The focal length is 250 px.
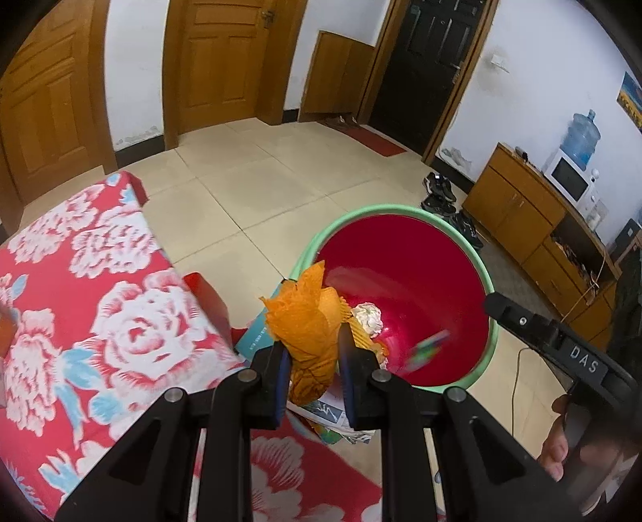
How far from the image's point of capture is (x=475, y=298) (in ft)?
0.910

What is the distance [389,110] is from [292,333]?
2.653 metres

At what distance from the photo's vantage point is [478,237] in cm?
132.7

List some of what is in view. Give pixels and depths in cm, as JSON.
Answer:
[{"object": "orange wrapper", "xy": [308, 317], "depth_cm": 10.1}, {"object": "floral tablecloth", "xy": [120, 321], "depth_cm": 13.8}]

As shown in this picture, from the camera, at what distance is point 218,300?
0.319 meters

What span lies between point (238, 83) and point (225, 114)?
0.281 meters

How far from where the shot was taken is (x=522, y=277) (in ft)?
3.972

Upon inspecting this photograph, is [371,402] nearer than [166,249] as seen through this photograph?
Yes

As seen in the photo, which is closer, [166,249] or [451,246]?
[451,246]

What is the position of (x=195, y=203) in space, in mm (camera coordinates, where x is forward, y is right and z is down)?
(1026, -571, -290)

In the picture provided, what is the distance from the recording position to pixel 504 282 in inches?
44.42

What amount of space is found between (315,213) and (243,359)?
85.9 cm

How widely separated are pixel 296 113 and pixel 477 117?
5.023 feet

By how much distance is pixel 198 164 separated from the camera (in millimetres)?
1231

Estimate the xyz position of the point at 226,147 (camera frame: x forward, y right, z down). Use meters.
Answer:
(1.398, -0.599, -0.765)

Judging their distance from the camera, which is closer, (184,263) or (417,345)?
(417,345)

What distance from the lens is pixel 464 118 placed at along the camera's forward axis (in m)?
1.488

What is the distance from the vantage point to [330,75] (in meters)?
1.666
